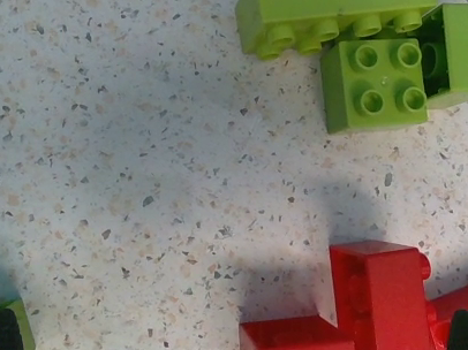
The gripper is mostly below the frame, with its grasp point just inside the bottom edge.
In the wrist image, what vertical offset does the square green brick at (372,77) have from the end effector's pointing axis? -> up: 30 mm
Tell me the along-axis distance from the gripper's tips to the square green brick at (372,77). -> 92 mm
Relative to the gripper, how far over to the left or right is the long green brick at (295,6)? -> right: 19 mm
how far forward must the claw go to be level with the long green brick at (295,6) -> 86 mm
In which lateral direction, left or right, does the square green brick at (372,77) sit relative to the gripper? -> right
